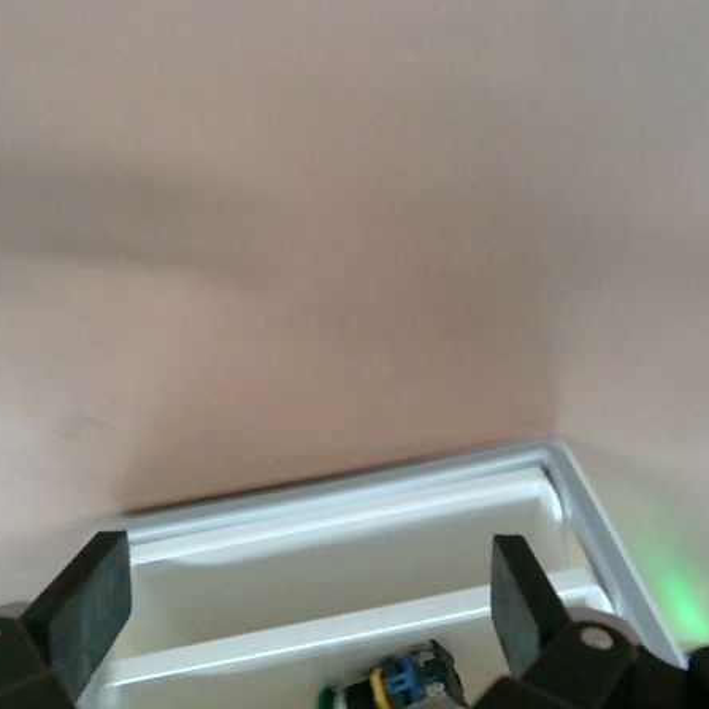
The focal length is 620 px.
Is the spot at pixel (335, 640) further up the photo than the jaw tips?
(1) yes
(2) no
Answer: 2
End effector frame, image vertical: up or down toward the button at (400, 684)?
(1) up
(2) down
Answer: 2
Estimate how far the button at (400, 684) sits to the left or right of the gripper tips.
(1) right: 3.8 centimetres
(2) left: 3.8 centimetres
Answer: 1
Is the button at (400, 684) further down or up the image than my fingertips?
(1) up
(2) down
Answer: 2
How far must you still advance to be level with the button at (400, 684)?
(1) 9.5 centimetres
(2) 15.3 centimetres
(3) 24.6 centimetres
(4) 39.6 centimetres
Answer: 2
